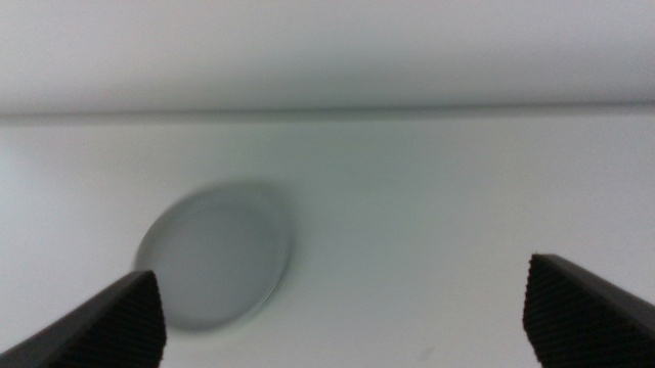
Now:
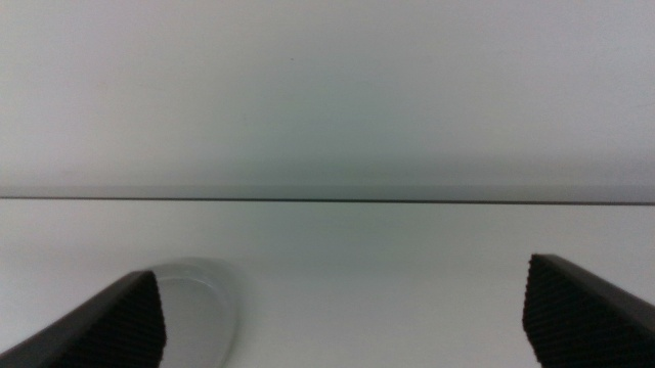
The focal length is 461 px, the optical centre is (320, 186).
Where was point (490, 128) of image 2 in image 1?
[554, 36]
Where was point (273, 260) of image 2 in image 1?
[321, 186]
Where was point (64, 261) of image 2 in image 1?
[120, 192]
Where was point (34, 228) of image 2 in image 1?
[88, 161]
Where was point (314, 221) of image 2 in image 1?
[361, 146]
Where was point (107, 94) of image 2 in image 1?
[143, 22]
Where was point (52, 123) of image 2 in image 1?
[92, 55]
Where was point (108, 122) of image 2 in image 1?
[147, 51]
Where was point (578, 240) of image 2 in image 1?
[647, 157]
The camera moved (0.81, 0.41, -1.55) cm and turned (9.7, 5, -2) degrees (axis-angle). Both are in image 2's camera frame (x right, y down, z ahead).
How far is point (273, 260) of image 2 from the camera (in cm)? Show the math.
Match in image 1: (321, 186)
Lens distortion: small
Without the rotation = (321, 186) rotated by (-9.7, -5, 2) degrees = (279, 264)
Disparity in x = 279 − 273 = 6 px, too small to triangulate
Depth ≈ 60.8 cm
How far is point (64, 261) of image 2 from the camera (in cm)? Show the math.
Match in image 1: (120, 192)
Lens distortion: small
Without the rotation = (120, 192) rotated by (-9.7, -5, 2) degrees = (65, 265)
Disparity in y = 265 − 261 = 4 px, too small to triangulate
Depth ≈ 62.8 cm
